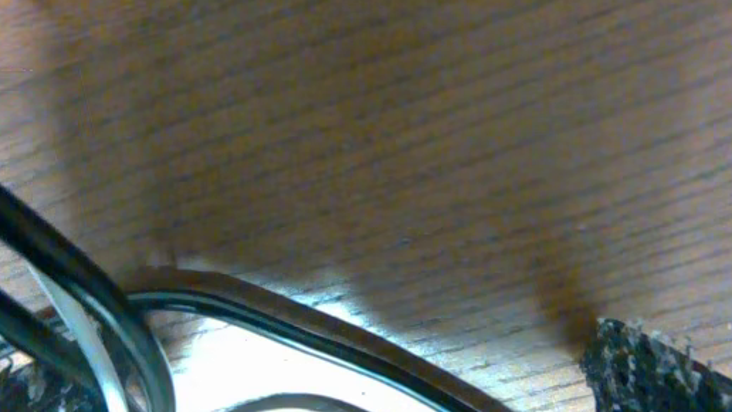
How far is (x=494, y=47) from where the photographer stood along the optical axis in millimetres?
81

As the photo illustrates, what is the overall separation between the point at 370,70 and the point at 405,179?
21 mm

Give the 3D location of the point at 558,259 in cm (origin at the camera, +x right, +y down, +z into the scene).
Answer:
(3.8, 1.1, 9.3)

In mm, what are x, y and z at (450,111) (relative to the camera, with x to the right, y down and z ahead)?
(15, -17, 84)

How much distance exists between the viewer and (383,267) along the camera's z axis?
0.092 meters

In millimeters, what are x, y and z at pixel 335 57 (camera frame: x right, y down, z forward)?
(-5, -26, 80)

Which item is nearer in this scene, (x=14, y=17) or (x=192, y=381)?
(x=14, y=17)

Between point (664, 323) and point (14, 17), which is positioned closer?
point (14, 17)

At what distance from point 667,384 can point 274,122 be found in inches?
3.04

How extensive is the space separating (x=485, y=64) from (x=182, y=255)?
0.222ft

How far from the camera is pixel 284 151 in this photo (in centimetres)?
8.5

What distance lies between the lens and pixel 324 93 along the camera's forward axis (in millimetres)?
82

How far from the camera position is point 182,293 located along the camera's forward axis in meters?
0.091

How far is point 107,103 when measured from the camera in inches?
3.20

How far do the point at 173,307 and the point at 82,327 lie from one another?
16 millimetres

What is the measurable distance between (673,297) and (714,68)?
45 millimetres

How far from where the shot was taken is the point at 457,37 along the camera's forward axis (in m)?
0.080

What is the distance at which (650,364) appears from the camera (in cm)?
7.7

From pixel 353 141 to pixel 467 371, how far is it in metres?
0.055

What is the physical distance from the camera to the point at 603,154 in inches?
3.42
